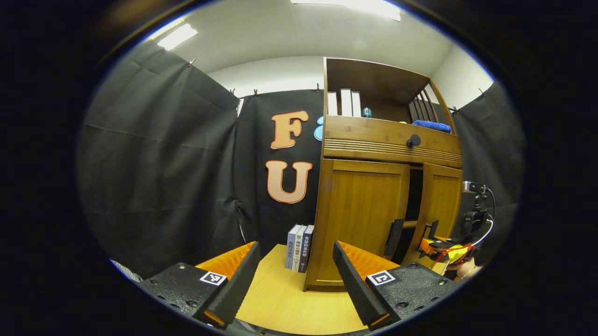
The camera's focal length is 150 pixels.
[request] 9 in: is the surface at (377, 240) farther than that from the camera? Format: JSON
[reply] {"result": true}
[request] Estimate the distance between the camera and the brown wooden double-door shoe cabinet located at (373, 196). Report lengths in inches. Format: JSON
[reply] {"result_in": 15.2}
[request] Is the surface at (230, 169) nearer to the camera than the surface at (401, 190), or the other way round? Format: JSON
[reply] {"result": "surface at (401, 190)"}
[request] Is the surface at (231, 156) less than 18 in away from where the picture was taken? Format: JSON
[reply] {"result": false}
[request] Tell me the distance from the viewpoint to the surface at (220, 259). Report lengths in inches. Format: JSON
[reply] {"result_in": 3.6}
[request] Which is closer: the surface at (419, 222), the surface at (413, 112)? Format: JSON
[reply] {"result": "surface at (419, 222)"}
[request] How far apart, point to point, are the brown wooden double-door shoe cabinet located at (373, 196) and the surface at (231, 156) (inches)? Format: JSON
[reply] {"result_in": 38.2}
